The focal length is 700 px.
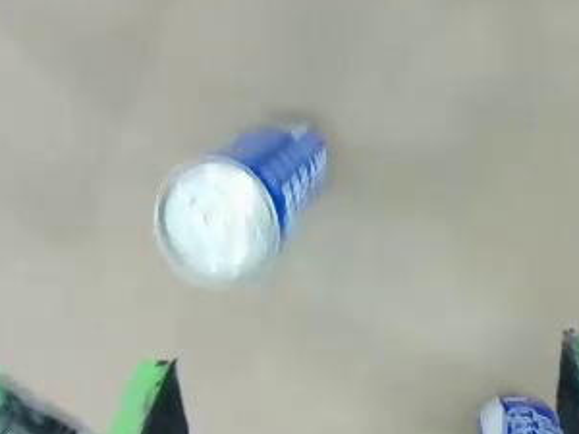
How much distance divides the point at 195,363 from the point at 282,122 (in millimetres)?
173

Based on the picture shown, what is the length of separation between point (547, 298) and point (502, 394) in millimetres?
71

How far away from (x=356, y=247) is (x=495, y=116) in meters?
0.111

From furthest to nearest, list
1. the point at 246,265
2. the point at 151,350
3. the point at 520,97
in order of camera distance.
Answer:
1. the point at 151,350
2. the point at 520,97
3. the point at 246,265

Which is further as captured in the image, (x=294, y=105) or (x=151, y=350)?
(x=151, y=350)

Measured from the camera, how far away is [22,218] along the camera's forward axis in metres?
0.450

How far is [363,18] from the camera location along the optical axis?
0.366 metres

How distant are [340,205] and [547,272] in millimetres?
128

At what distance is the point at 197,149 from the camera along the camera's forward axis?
0.409 meters

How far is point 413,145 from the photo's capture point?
0.381 m

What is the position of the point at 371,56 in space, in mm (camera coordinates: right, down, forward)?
(44, -88, 372)

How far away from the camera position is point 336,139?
389 millimetres

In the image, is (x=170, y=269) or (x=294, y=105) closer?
(x=294, y=105)

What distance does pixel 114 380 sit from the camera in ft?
1.545

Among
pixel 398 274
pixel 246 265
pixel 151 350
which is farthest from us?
pixel 151 350

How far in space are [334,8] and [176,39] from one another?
9.4cm

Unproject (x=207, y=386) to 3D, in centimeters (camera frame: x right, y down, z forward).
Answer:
(-5.7, 11.4, 45.6)

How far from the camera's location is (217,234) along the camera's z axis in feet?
0.905

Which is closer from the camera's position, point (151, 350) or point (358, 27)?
point (358, 27)

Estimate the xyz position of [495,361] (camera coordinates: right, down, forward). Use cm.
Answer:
(12.5, 9.1, 40.9)

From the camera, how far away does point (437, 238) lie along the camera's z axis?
0.394m

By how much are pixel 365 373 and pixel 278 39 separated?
0.211 metres

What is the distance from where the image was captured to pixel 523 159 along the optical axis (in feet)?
1.215
